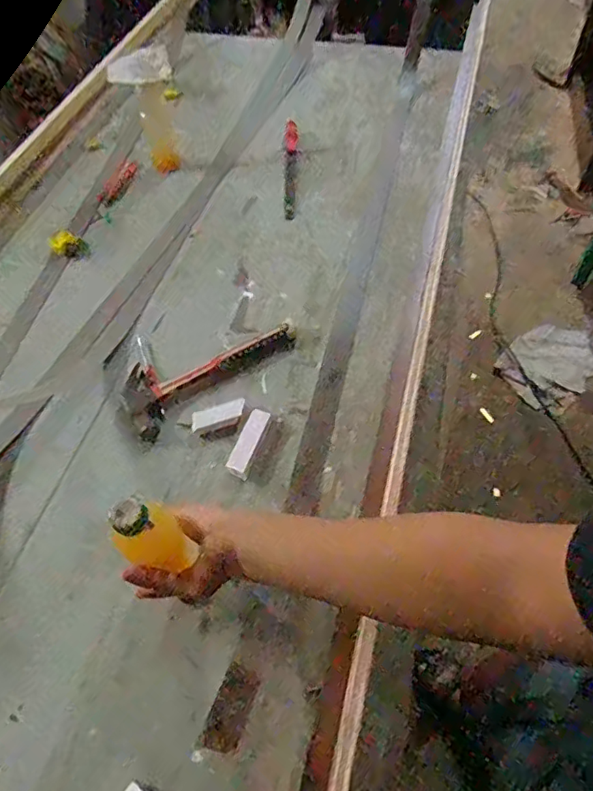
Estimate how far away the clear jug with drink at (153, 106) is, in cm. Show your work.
Edge pixels: (126, 54), (177, 170)
Real size parallel to the image plane ≈ 24.7 cm
Apparent size = √((177 − 126)² + (170 − 54)²) = 127 px
Focal length ≈ 550 px
Depth = focal length × real size ÷ apparent size = 550 × 24.7 ÷ 127 = 107.0 cm
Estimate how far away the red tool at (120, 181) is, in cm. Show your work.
Edge pixels: (135, 162), (103, 205)
Real size parallel to the image plane ≈ 10.8 cm
Apparent size = √((135 − 103)² + (205 − 162)²) = 54 px
Depth = focal length × real size ÷ apparent size = 550 × 10.8 ÷ 54 = 110.0 cm
